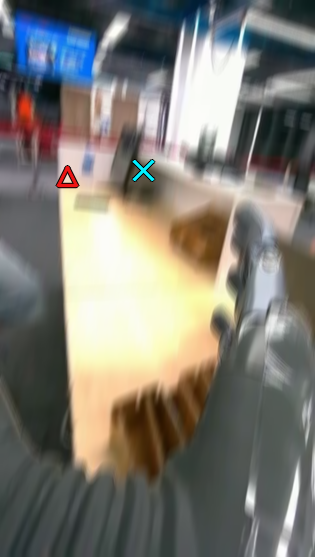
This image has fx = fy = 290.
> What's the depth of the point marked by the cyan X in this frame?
Approx. 1.31 meters
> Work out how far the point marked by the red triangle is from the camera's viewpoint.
Approx. 1.30 meters
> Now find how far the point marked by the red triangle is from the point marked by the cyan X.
Approx. 0.35 meters
